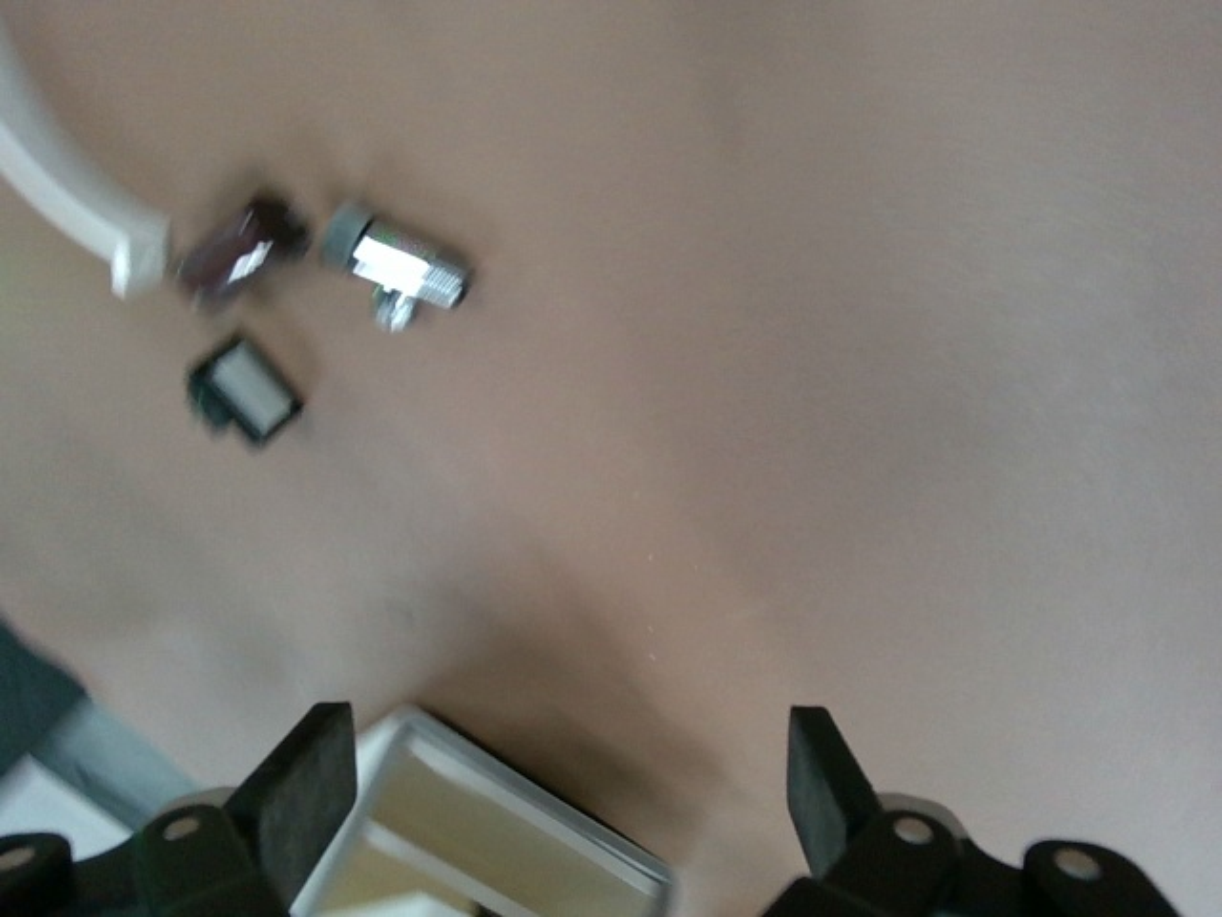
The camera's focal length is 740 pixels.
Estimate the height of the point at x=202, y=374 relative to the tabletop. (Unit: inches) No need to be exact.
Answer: 1 inch
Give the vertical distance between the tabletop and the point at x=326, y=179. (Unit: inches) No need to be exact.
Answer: 0 inches
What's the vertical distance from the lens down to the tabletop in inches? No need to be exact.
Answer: 10 inches
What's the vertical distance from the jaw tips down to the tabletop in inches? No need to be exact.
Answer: 7 inches
